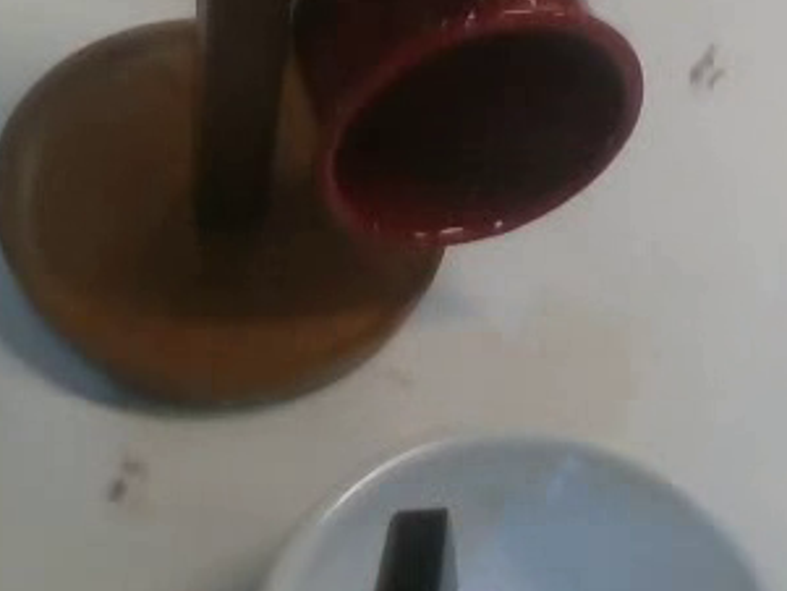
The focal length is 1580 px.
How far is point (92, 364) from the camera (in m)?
0.491
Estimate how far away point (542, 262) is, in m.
0.546
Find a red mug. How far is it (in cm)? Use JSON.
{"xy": [471, 92], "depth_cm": 47.6}
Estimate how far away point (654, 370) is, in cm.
52.9
